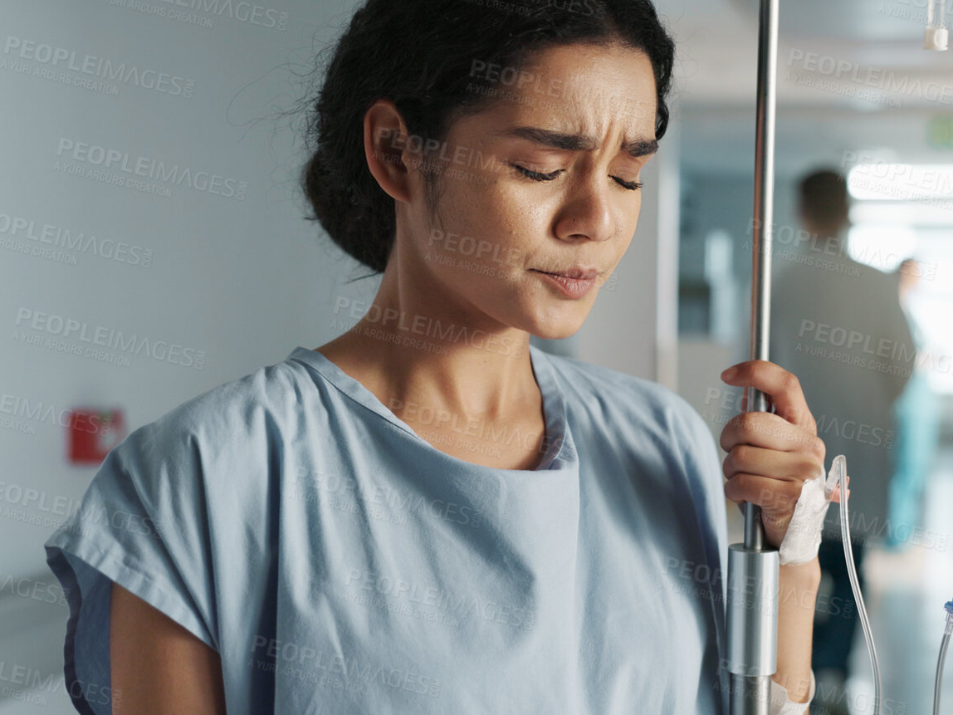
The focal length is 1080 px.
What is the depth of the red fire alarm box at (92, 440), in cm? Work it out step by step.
Endpoints: (65, 434), (125, 434)
Physical span ≈ 11.4 cm
Span in the image = 125 - 65 = 60 px
Depth = focal length × physical span / span in the image = 1080 × 11.4 / 60 = 205.2 cm
